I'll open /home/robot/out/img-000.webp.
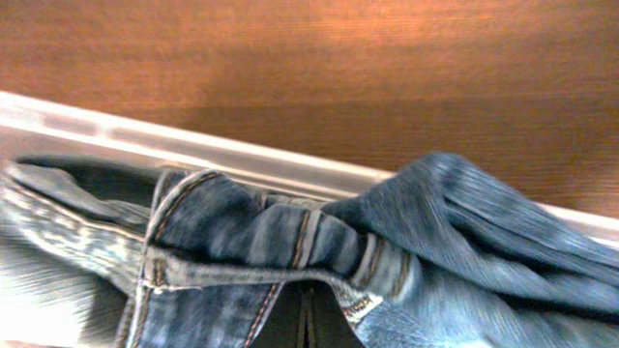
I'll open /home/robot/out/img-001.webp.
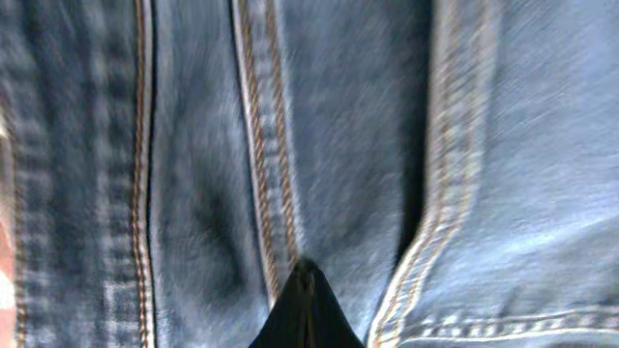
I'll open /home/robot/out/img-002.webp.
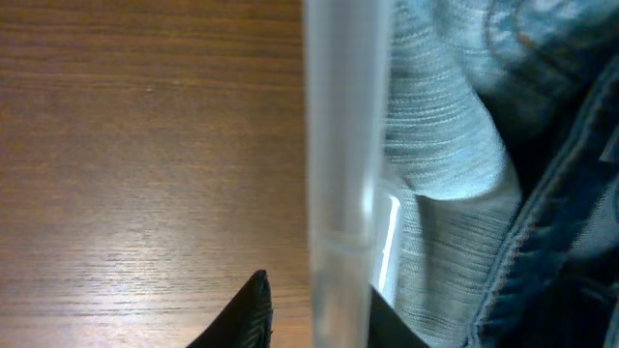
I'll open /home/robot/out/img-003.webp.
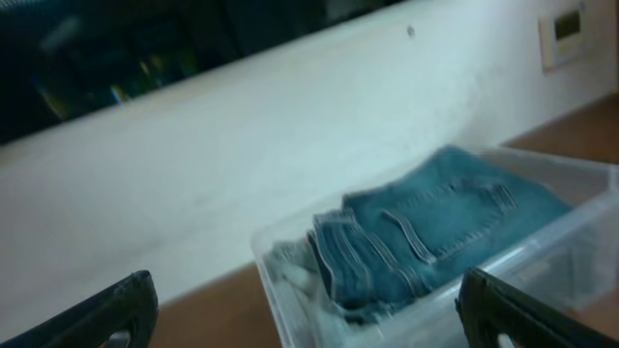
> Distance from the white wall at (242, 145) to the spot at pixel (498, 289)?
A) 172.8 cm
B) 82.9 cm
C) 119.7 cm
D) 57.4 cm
D
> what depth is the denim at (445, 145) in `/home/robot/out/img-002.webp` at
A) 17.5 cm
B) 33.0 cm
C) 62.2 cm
A
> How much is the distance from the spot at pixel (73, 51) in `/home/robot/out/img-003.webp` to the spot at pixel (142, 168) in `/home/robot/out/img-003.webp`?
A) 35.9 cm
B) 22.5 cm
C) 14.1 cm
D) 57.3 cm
B
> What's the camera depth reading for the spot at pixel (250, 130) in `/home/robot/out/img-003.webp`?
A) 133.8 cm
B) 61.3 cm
B
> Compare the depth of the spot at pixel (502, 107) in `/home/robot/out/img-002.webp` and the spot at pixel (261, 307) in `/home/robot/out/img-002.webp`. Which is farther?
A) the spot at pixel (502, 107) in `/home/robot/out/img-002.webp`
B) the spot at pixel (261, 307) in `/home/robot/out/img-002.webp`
A
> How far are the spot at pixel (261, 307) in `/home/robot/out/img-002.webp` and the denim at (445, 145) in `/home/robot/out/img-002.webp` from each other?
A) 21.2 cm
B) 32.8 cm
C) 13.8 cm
C
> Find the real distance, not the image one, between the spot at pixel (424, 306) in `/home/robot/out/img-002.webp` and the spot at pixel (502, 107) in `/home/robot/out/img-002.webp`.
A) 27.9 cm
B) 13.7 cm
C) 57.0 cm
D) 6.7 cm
B
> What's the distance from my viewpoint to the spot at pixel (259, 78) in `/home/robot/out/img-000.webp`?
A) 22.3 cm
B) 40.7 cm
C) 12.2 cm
A
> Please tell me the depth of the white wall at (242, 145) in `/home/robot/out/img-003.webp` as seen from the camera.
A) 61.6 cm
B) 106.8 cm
A
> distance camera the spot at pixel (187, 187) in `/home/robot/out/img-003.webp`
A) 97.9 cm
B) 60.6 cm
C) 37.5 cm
B
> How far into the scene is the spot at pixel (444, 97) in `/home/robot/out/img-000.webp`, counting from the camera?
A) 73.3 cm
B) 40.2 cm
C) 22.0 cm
C
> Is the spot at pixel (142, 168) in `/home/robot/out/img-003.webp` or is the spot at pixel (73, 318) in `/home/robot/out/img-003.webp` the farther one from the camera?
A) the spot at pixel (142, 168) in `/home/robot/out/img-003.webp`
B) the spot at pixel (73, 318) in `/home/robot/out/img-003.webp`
A
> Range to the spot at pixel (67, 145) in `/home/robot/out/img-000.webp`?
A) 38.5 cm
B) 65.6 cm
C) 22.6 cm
C
